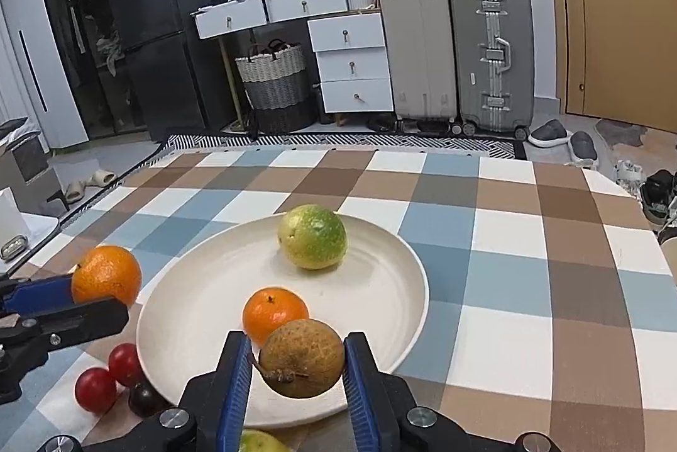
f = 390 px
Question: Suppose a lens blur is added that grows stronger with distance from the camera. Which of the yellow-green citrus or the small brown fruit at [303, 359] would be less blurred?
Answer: The small brown fruit

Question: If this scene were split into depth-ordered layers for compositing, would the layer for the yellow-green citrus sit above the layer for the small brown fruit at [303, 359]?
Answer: No

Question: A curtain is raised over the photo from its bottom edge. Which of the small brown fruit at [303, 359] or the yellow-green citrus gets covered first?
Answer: The small brown fruit

